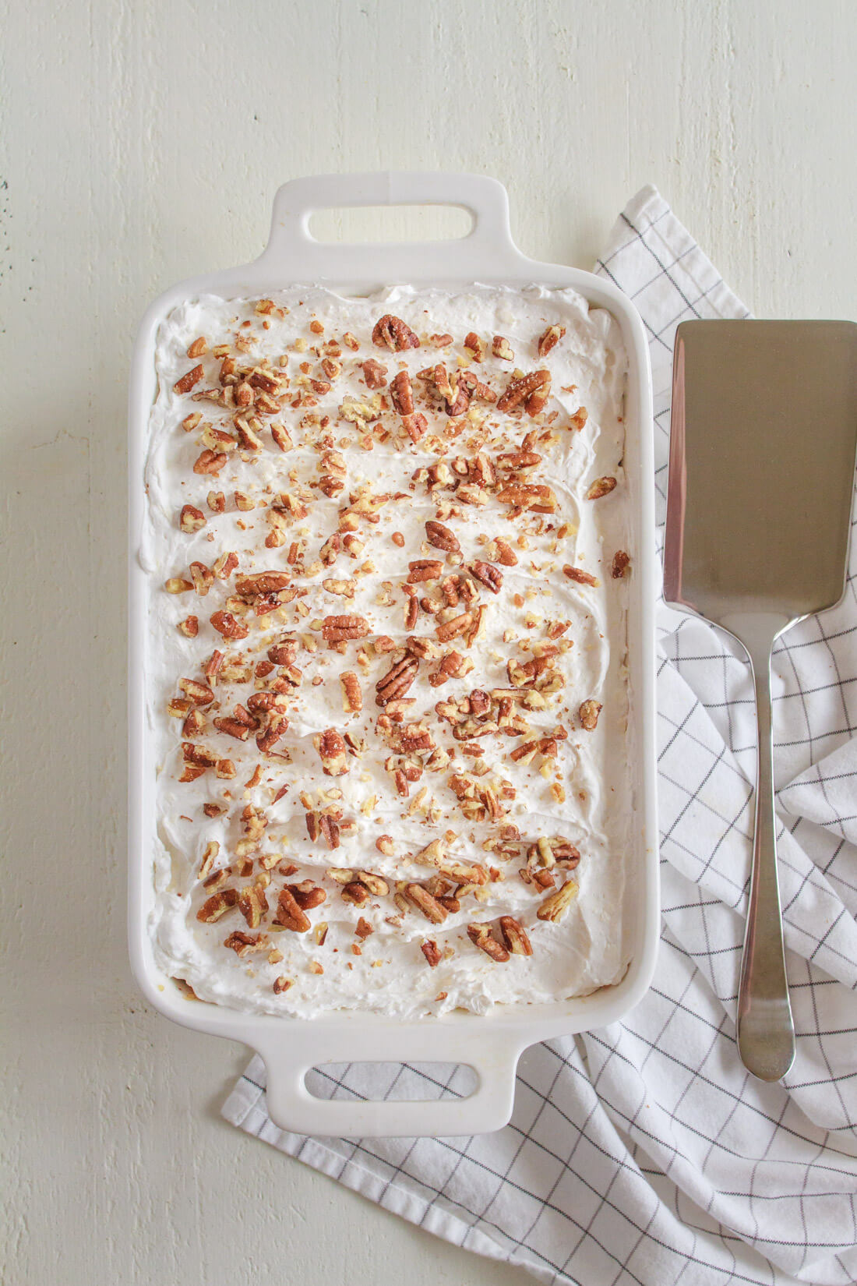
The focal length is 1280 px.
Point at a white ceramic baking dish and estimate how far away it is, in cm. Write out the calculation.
Position in the image: (643, 862)
Endpoints: (399, 1132), (405, 174)
Apparent size = √((405 − 399)² + (1132 − 174)²) = 958 px
Physical size ≈ 41.2 cm
Depth = focal length × physical size / apparent size = 1280 × 41.2 / 958 = 55.0 cm
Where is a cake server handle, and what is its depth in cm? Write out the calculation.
Position in the image: (765, 913)
Endpoints: (761, 639), (765, 1079)
Apparent size = √((765 − 761)² + (1079 − 639)²) = 440 px
Physical size ≈ 20.5 cm
Depth = focal length × physical size / apparent size = 1280 × 20.5 / 440 = 59.6 cm
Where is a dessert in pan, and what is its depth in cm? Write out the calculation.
Position in the image: (388, 651)
Endpoints: (388, 291), (393, 1011)
Apparent size = √((393 − 388)² + (1011 − 291)²) = 720 px
Physical size ≈ 31.3 cm
Depth = focal length × physical size / apparent size = 1280 × 31.3 / 720 = 55.6 cm
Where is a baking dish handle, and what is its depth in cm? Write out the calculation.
Position in the image: (391, 256)
Endpoints: (273, 231), (509, 231)
Apparent size = 509 − 273 = 236 px
Physical size ≈ 10.3 cm
Depth = focal length × physical size / apparent size = 1280 × 10.3 / 236 = 55.9 cm
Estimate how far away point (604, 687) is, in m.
0.563
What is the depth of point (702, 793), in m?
0.603
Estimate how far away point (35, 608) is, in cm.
63.0
